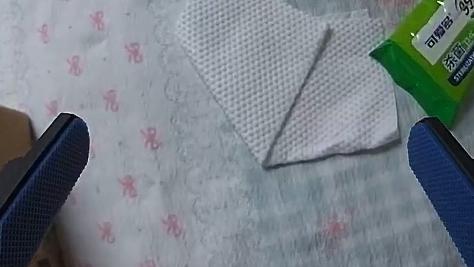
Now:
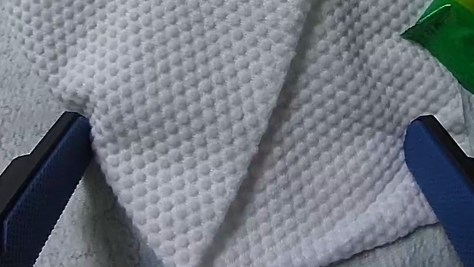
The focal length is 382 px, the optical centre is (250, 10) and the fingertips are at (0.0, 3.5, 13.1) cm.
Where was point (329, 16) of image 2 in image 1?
[329, 47]
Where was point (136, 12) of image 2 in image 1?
[245, 37]
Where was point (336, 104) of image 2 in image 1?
[329, 85]
